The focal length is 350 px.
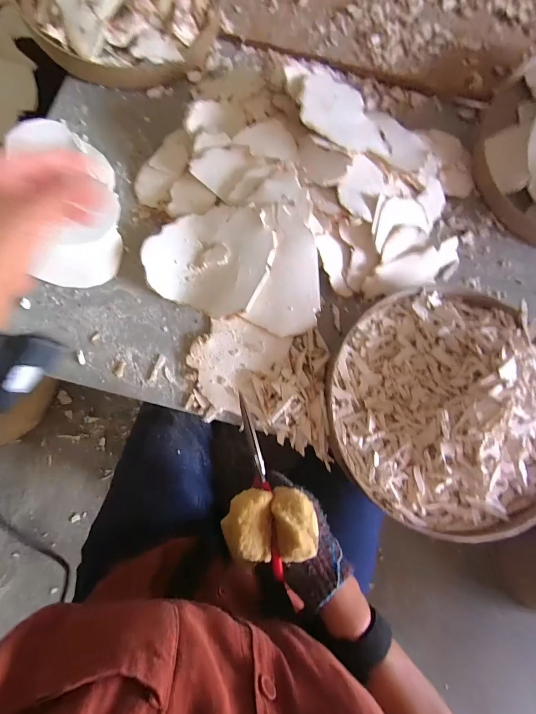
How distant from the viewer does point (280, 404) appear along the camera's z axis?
1.392ft

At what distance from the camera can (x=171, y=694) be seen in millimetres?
183

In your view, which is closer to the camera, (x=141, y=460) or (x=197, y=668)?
(x=197, y=668)

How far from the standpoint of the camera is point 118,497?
478 millimetres

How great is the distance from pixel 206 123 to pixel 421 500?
553 mm

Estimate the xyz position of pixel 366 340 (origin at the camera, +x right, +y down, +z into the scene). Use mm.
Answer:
(127, -20, 454)

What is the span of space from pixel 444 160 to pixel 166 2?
0.46 meters

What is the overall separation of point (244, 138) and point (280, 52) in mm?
238

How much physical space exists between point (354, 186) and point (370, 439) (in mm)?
328

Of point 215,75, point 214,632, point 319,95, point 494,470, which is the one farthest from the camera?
point 215,75

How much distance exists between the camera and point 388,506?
406mm

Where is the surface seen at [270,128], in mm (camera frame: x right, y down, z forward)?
(3, -304, 474)

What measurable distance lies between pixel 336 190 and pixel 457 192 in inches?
8.72

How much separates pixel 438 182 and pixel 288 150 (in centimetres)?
22.5

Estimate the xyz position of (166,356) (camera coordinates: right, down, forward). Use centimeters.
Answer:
(-13.5, 0.0, 45.4)

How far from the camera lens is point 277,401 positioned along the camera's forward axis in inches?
16.87

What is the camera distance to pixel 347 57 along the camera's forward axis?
57.2 cm

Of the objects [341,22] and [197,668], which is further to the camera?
[341,22]

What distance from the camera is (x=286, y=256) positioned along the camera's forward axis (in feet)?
1.49

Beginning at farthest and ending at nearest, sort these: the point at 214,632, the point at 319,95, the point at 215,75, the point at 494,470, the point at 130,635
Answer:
1. the point at 215,75
2. the point at 319,95
3. the point at 494,470
4. the point at 214,632
5. the point at 130,635

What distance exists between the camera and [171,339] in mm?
460

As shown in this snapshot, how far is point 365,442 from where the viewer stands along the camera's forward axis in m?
0.42

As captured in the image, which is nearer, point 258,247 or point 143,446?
point 258,247
